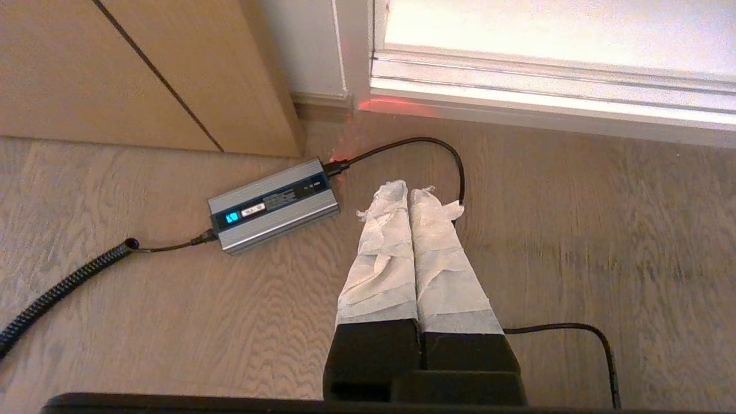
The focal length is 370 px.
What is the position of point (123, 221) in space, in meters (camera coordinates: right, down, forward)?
(-0.489, 0.020, 0.754)

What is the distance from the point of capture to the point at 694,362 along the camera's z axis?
67.1 centimetres

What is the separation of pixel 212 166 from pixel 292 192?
0.20 metres

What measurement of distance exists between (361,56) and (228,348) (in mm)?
582

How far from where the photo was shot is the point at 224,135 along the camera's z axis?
27.77 inches

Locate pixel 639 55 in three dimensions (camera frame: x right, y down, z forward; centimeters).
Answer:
(56.4, -32.3, 77.1)

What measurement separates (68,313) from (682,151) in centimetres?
128.8

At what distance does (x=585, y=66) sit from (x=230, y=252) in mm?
800

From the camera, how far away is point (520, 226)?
75.1cm

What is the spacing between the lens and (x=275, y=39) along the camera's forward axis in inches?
24.62

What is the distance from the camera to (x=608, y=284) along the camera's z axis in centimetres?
71.5

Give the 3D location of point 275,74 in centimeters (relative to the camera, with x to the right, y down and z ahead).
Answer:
(-13.3, -20.0, 54.9)

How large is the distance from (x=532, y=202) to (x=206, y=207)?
663 mm

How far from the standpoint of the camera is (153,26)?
1.461ft

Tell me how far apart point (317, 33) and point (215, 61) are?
18.8 centimetres

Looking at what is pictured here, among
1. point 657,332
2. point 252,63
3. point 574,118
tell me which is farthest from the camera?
point 574,118

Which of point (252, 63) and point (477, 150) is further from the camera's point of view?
point (477, 150)

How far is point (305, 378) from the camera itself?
0.68 meters

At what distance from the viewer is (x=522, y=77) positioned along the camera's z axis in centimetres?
77.0

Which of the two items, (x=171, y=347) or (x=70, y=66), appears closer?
(x=70, y=66)

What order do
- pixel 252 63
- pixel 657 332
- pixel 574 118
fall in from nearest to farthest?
pixel 252 63 < pixel 657 332 < pixel 574 118

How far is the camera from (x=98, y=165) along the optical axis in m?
0.79
